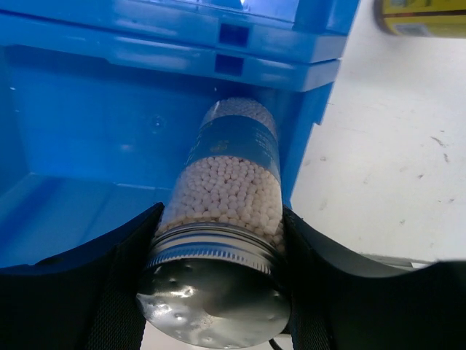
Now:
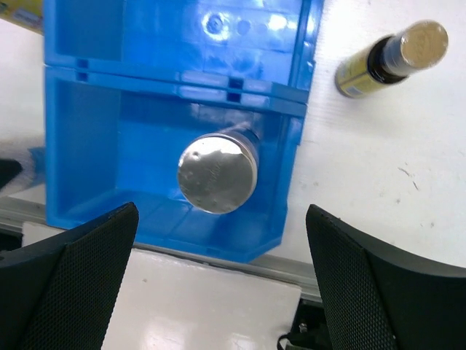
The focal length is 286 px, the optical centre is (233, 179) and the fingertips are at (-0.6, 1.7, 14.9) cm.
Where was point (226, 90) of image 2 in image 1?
[212, 48]
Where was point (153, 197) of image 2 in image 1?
[91, 188]
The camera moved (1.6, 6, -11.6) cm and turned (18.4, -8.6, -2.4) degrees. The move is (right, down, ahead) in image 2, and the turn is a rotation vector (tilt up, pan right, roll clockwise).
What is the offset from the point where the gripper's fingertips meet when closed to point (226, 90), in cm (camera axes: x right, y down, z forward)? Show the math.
Match in image 1: (212, 48)
Lens distortion: small
Corrected for the turn = (212, 48) rotated by (-18.4, 8.6, 2.4) degrees = (259, 148)
Disparity in y = 148 - 90 = 58 px
Pixels from centre = 148 - 179 = -31 px
Depth = (focal length * move down - pixels from centre * move ahead) / disparity = (286 * 6 - (-31) * (-11.6)) / 58 = (1716 - 359.6) / 58 = 1356.4 / 58 = 23.4 cm
Right of the camera = (x - centre x) * depth / focal length = (226 - 233) * 23.4 / 286 = -0.6 cm
Down from the camera = (y - centre y) * depth / focal length = (90 - 179) * 23.4 / 286 = -7.3 cm
Offset = (right, down, depth) - fingertips = (-0.6, -7.3, 23.4) - (-0.6, 1.7, 14.9) = (0.0, -9.0, 8.5) cm
Between the fingers? no
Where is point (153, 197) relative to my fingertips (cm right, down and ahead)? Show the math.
Match in image 1: (91, 188)
Lens distortion: small
Corrected for the turn = (91, 188) rotated by (-18.4, 8.6, 2.4) degrees = (133, 275)
Disparity in y = 275 - 197 = 78 px
Pixels from centre = 275 - 179 = 96 px
Depth = (focal length * move down - pixels from centre * move ahead) / disparity = (286 * 6 - 96 * (-11.6)) / 78 = (1716 - (-1113.6)) / 78 = 2829.6 / 78 = 36.3 cm
Right of the camera = (x - centre x) * depth / focal length = (153 - 233) * 36.3 / 286 = -10.2 cm
Down from the camera = (y - centre y) * depth / focal length = (197 - 179) * 36.3 / 286 = 2.3 cm
Offset = (right, down, depth) - fingertips = (-10.2, 2.3, 36.3) - (-0.6, 1.7, 14.9) = (-9.6, 0.6, 21.4) cm
Between the fingers? no
